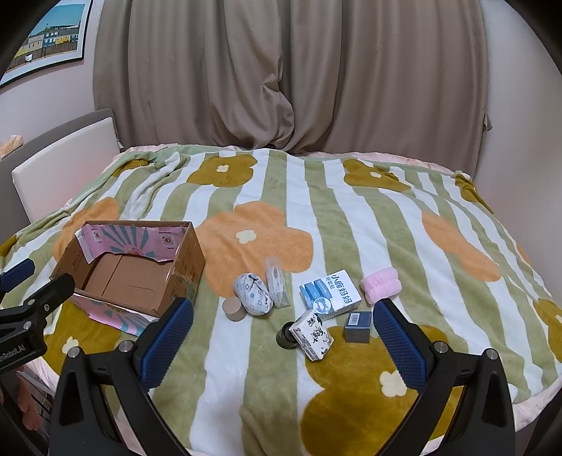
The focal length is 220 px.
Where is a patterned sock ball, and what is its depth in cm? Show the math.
Position in the image: (254, 294)
Edge pixels: (241, 302), (266, 286)
Size in the image = √((266 - 241)² + (302 - 286)²) = 30 px
Real size ≈ 4.6 cm
Distance = focal length × real size / size in the image = 220 × 4.6 / 30 = 33.7 cm
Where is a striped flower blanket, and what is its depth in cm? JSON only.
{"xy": [334, 218], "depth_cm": 47.7}
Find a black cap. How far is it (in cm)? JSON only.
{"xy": [285, 337], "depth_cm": 27.2}
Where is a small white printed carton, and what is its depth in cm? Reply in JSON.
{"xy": [313, 337], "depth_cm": 26.0}
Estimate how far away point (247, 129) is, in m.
0.853
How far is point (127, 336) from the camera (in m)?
0.265
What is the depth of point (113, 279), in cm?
35.0
